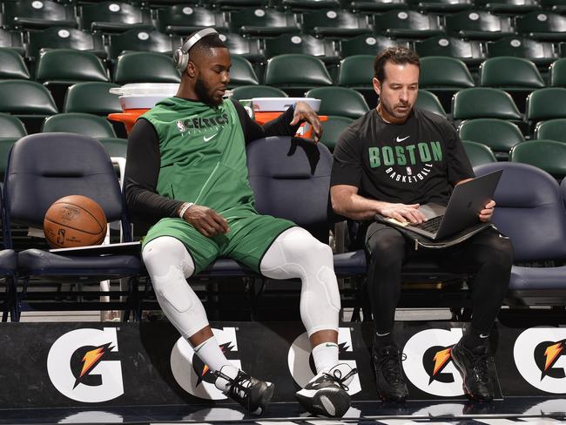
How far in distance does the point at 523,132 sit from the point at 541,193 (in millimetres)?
5038

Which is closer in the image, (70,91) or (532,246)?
(532,246)

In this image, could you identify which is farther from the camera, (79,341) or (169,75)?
(169,75)

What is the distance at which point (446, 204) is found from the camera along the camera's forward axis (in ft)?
22.6

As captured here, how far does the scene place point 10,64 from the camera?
40.4 feet

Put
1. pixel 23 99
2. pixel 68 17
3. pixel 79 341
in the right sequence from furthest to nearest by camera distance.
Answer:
1. pixel 68 17
2. pixel 23 99
3. pixel 79 341

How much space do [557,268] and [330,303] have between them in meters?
1.61

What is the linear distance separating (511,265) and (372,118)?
1121mm

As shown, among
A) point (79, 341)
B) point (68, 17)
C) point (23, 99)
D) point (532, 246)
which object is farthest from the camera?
point (68, 17)

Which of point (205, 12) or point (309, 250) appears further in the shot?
point (205, 12)

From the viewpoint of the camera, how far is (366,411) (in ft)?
19.1

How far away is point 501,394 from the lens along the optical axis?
20.9 ft

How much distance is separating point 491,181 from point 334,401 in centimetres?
131

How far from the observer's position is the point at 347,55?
15.0m

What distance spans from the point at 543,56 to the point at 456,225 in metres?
9.70

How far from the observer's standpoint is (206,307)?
717cm

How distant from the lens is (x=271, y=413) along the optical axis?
18.9 feet

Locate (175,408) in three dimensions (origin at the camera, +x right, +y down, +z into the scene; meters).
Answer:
(-0.39, 0.70, 5.92)

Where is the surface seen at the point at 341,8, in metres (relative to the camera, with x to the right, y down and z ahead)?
(0.60, -2.09, 16.92)

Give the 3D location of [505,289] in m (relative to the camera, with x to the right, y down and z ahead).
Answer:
(0.84, 0.29, 6.23)

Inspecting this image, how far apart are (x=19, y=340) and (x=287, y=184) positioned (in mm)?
2018

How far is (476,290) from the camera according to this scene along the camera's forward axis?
6.23 metres

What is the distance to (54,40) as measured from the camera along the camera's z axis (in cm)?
1367
